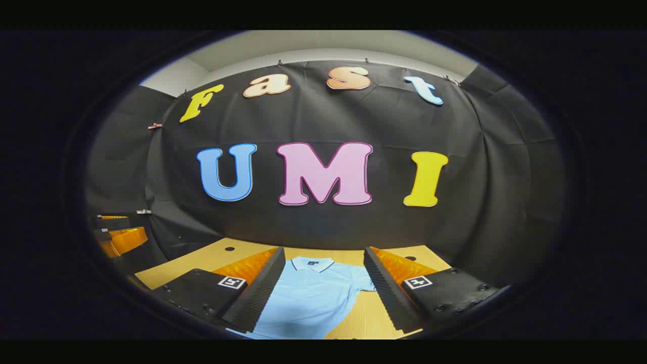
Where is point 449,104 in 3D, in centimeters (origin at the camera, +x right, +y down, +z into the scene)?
(60.4, -44.8, 51.1)

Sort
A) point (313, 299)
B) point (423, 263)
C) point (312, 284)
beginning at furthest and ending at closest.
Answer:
point (423, 263) > point (312, 284) > point (313, 299)

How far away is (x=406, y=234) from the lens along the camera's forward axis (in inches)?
25.83

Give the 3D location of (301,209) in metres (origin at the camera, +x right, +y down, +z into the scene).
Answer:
(-0.096, 0.112, 0.667)

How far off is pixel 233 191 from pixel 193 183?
0.229m

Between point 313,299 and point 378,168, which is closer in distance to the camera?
point 313,299

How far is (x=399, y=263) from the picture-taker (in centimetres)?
10.5

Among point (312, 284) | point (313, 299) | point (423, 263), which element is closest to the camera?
point (313, 299)

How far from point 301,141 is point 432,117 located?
595mm

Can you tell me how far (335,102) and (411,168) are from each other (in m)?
0.433

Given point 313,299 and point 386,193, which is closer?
point 313,299

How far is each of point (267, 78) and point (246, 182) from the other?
577 mm

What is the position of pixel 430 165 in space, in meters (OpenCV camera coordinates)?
(0.453, -0.100, 0.583)

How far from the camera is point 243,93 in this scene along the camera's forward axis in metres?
0.589

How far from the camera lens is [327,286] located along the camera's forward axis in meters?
0.468

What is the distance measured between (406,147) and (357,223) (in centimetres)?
41.2

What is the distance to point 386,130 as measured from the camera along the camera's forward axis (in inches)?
22.53

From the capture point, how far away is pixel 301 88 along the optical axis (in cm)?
56.9

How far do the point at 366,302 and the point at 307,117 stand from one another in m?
0.784

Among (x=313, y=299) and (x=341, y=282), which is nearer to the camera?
(x=313, y=299)

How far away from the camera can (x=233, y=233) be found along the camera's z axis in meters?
0.724

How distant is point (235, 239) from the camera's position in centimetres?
77.1

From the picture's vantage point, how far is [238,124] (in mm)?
618
